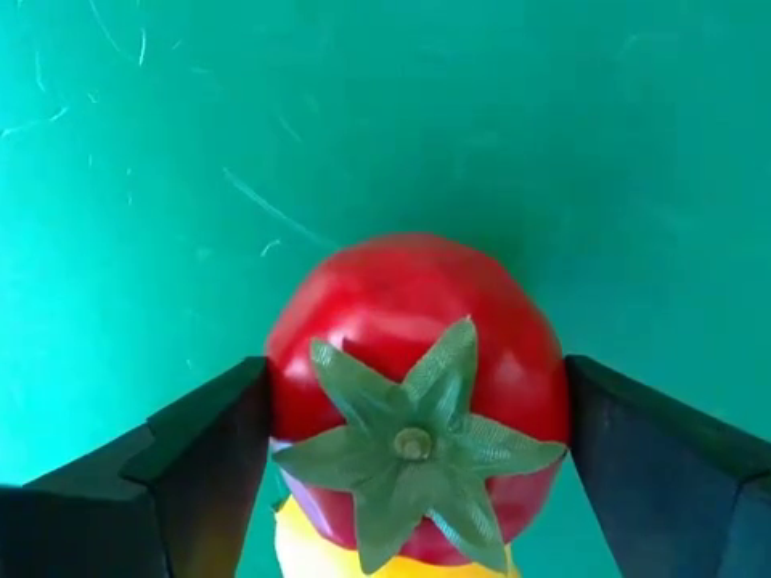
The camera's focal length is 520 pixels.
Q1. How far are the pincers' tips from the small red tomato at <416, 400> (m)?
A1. 0.027 metres

